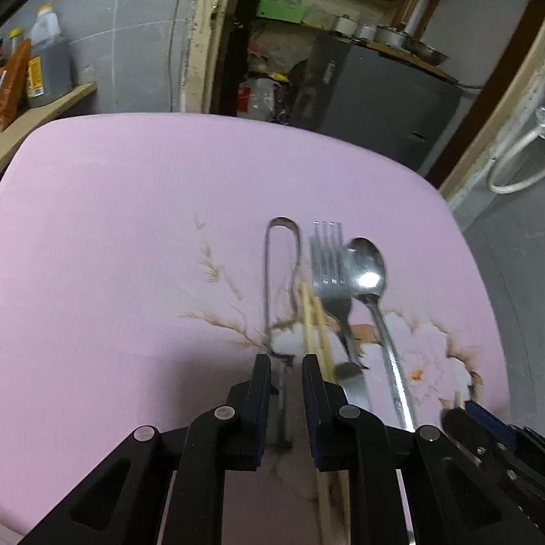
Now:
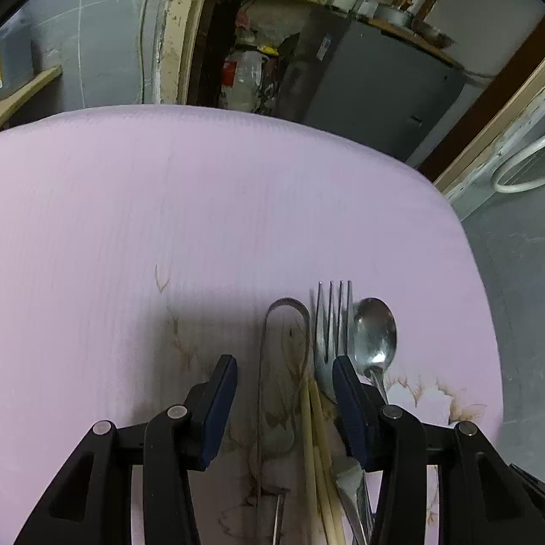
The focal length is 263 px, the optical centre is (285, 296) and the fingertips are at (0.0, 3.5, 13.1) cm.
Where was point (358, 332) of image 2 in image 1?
[351, 263]
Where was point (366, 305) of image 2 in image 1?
[357, 242]
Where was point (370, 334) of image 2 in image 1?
[363, 266]
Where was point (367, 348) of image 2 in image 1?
[361, 276]
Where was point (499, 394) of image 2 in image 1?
[497, 343]
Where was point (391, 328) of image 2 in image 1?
[381, 262]
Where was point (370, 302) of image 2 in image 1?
[362, 242]
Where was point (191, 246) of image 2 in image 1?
[223, 201]
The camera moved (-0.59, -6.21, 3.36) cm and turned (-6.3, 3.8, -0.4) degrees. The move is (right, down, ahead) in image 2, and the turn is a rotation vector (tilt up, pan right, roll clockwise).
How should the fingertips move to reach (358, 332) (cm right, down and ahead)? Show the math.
Same point in image 1: (351, 263)
Lens distortion: small
With the camera's turn undone = (351, 263) rotated by (6.3, -3.8, 0.4) degrees = (334, 234)
Disparity in y = 234 - 332 = -98 px
Pixels from centre = 234 - 296 = -62 px
Depth = (focal length × move down - pixels from centre × move ahead) / disparity = (263 × (-6.21) - (-62) × 3.36) / (-98) = (-1633.23 - (-208.32)) / (-98) = -1424.91 / (-98) = 14.5 cm
Right of the camera = (x - centre x) × depth / focal length = (358 - 285) × 14.5 / 263 = 4.0 cm
Down from the camera = (y - centre y) × depth / focal length = (332 - 296) × 14.5 / 263 = 2.0 cm
From the fingertips = (right, down, depth) - fingertips = (4.0, 2.0, 14.5) - (0.0, 3.5, 13.1) = (4.0, -1.5, 1.4) cm
Would closing now pinch that exact spot? no
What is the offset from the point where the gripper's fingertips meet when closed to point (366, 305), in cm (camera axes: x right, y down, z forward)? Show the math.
Same point in image 1: (357, 242)
Lens distortion: small
With the camera's turn undone = (357, 242) rotated by (6.3, -3.8, 0.4) degrees = (341, 213)
Disparity in y = 213 - 305 = -92 px
Pixels from centre = 213 - 296 = -83 px
Depth = (focal length × move down - pixels from centre × move ahead) / disparity = (263 × (-6.21) - (-83) × 3.36) / (-92) = (-1633.23 - (-278.88)) / (-92) = -1354.35 / (-92) = 14.7 cm
Right of the camera ≈ 4.7 cm
Down from the camera ≈ 0.5 cm
From the fingertips = (right, down, depth) - fingertips = (4.7, 0.5, 14.7) - (0.0, 3.5, 13.1) = (4.7, -3.0, 1.6) cm
Would closing now pinch that exact spot? no
